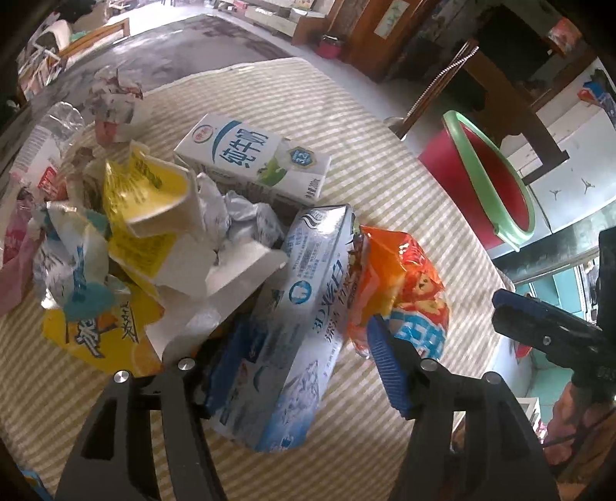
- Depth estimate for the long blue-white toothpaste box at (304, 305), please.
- The long blue-white toothpaste box at (304, 305) has a depth from the camera of 117 millimetres.
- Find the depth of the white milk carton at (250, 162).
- The white milk carton at (250, 162) appears at a camera distance of 147 millimetres.
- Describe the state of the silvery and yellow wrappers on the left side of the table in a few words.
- Crumpled and piled up
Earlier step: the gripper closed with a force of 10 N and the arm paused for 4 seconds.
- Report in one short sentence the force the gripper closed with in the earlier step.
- The gripper closed with a force of 10 N.
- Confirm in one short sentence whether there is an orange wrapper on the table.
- Yes, there is an orange wrapper on the table.
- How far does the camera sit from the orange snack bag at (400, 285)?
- The image puts the orange snack bag at (400, 285) at a depth of 133 millimetres.
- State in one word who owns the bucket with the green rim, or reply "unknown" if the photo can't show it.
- Unknown
